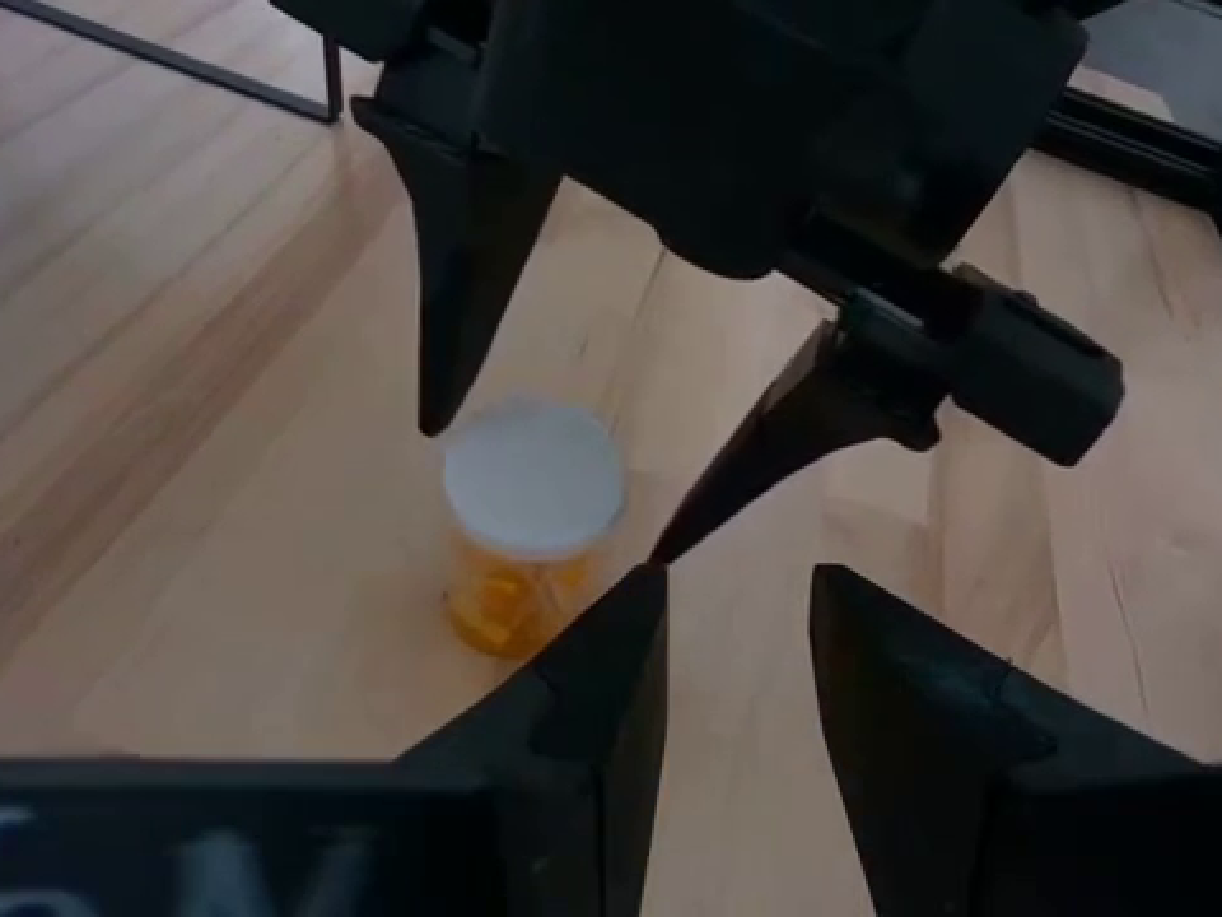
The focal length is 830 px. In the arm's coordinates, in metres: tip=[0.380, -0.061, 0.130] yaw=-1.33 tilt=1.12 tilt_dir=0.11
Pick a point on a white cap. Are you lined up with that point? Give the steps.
White cap: at (530, 457)
Where the gripper would land if lowered straight down: (579, 898)
Error right in the picture ≈ -0.030 m
Error up in the picture ≈ 0.079 m
Picture right, in the arm's axes = (cos(yaw), sin(yaw)) = (cos(-1.33), sin(-1.33)) = (0.238, -0.971)
Picture up, in the arm's axes = (-sin(yaw), cos(yaw)) = (0.971, 0.238)
Move = error right × picture right + error up × picture up = -0.030 × (0.238, -0.971) + 0.079 × (0.971, 0.238) = (0.070, 0.048) m
Target = tip + move = (0.380, -0.061) + (0.070, 0.048) = (0.450, -0.013) m
Length of the move = √(0.070² + 0.048²) = 0.085 m
Lined up (within 0.02 m)? 0.085 ≥ 0.02, so no
